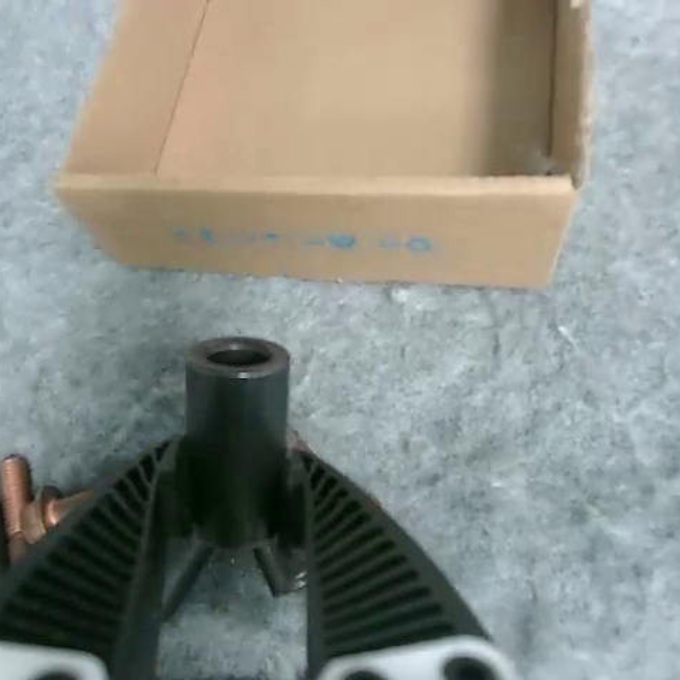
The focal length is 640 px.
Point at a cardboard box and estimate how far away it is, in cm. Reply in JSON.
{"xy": [363, 140], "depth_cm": 23.8}
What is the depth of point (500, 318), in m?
0.20
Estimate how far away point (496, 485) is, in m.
0.18
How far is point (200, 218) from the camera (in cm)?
19.8
